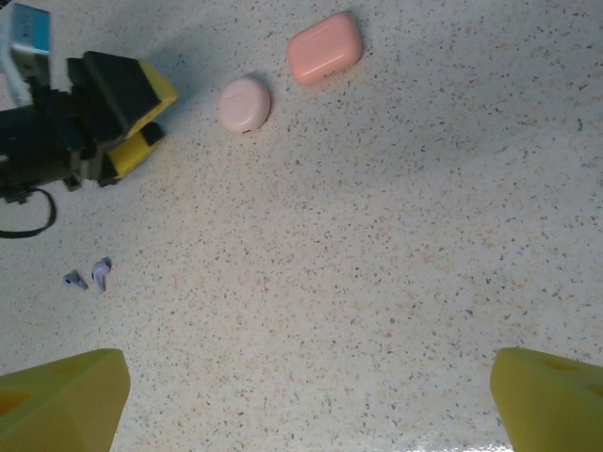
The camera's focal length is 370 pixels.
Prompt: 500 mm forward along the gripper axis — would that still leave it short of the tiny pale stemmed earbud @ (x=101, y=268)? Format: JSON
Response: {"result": false}

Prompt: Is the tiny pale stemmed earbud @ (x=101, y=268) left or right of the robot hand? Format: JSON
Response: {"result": "left"}

